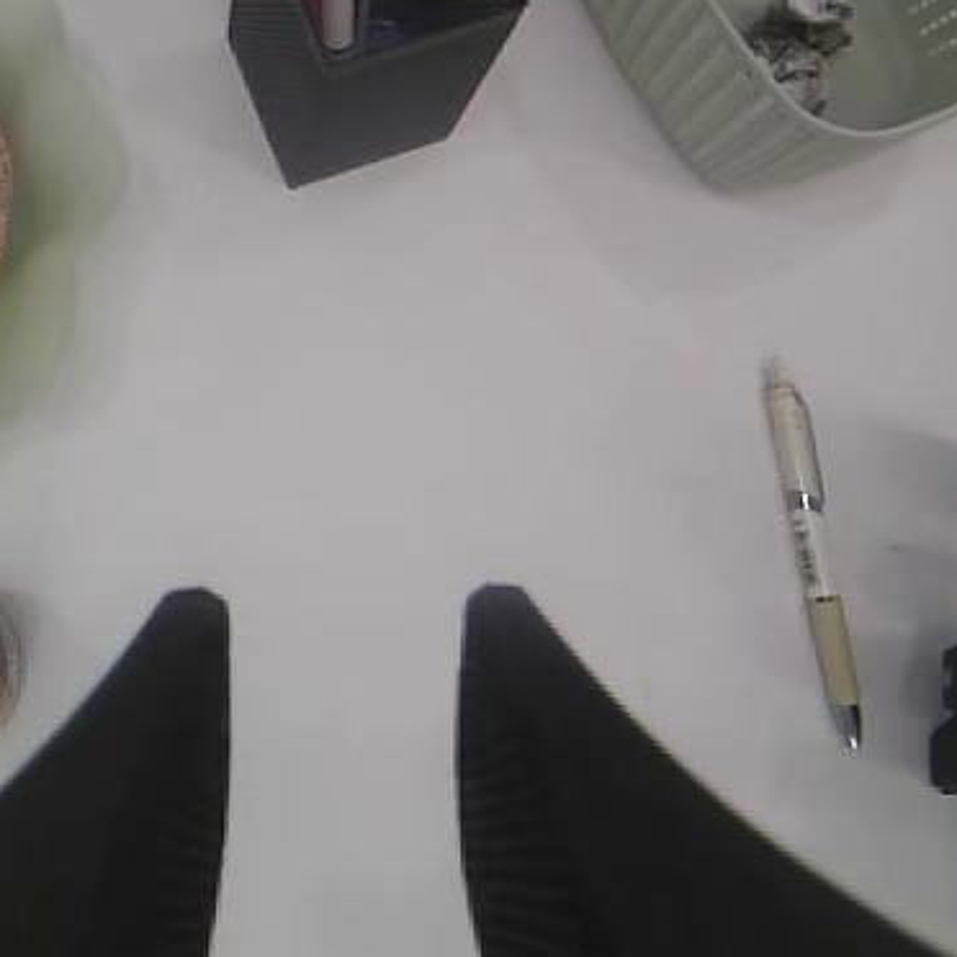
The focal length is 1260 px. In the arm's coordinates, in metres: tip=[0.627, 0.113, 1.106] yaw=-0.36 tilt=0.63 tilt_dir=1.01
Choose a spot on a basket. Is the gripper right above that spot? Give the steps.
Basket: pixel (657, 32)
Spot straight below the gripper: (190, 668)
Error right in the picture ≈ 0.163 m
Error up in the picture ≈ 0.232 m
Picture right, in the arm's axes = (cos(yaw), sin(yaw)) = (cos(-0.36), sin(-0.36)) = (0.936, -0.352)
Picture up, in the arm's axes = (-sin(yaw), cos(yaw)) = (0.352, 0.936)
Move = error right × picture right + error up × picture up = 0.163 × (0.936, -0.352) + 0.232 × (0.352, 0.936) = (0.234, 0.160) m
New position = tip + move = (0.627, 0.113) + (0.234, 0.160) = (0.861, 0.273) m
Distance to move = √(0.234² + 0.160²) = 0.283 m
Lined up (within 0.02 m)? 0.283 ≥ 0.02, so no
